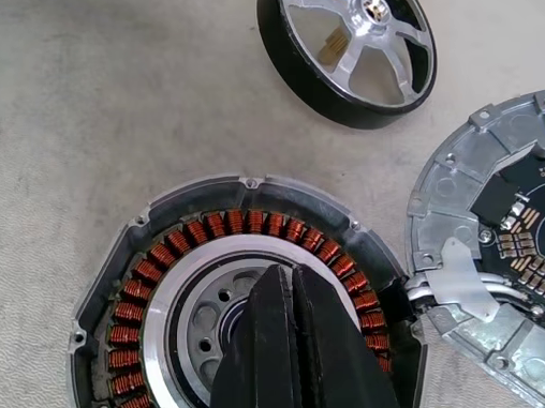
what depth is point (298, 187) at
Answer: Approximately 12.9 cm
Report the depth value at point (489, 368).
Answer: Approximately 11.0 cm
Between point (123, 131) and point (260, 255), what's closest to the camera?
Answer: Point (260, 255)
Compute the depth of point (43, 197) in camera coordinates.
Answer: Approximately 13.4 cm
